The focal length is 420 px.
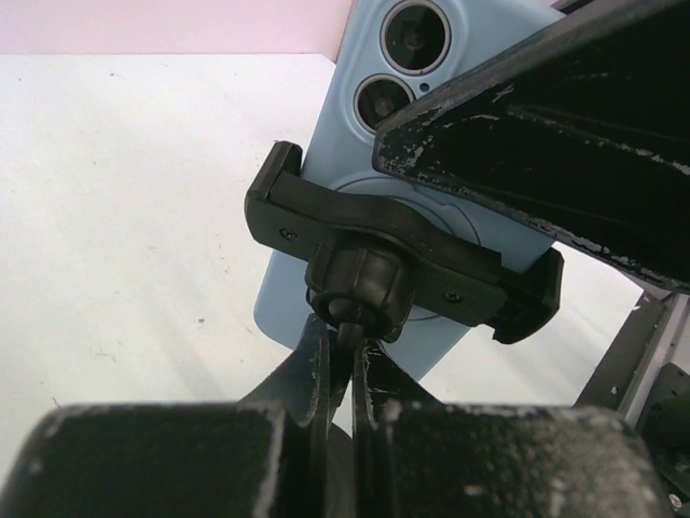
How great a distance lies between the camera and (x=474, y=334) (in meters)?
0.416

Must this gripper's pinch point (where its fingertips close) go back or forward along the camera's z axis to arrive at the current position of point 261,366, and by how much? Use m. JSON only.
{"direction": "forward", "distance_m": 0.167}

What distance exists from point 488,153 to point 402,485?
0.090 metres

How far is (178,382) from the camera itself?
0.943 ft

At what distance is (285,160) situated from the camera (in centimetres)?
13.4

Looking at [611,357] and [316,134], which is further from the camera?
[611,357]

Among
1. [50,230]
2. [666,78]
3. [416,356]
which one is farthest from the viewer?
[50,230]

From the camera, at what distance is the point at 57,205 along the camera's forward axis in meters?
0.362

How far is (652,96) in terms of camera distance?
8.5 centimetres

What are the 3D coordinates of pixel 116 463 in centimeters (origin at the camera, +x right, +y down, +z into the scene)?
(-1.7, 1.5, 3.1)

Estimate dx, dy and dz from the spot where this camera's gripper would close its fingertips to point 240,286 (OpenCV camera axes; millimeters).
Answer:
(-91, 3, 214)

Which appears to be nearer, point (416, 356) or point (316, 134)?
point (316, 134)

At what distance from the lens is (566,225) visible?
10.3 centimetres

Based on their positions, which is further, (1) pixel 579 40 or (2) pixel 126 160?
(2) pixel 126 160

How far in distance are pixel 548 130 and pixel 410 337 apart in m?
0.094

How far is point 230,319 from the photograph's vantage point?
336 millimetres

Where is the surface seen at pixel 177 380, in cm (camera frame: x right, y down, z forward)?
(-11.8, 8.1, 28.8)

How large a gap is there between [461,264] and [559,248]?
0.528 metres

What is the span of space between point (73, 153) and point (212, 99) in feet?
0.713

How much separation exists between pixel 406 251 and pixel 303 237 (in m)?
0.033

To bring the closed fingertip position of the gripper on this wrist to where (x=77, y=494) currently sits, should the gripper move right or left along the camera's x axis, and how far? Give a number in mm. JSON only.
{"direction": "left", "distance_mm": 18}

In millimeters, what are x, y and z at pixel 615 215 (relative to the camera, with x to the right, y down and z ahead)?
(63, -11, 99)

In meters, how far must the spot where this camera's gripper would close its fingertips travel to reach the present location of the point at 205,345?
0.200

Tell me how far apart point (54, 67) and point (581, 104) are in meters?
0.621

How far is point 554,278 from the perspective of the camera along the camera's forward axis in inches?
5.12

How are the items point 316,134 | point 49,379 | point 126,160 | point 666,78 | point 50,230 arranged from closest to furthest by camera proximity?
point 666,78
point 316,134
point 49,379
point 50,230
point 126,160

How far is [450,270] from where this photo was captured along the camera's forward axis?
12.3cm
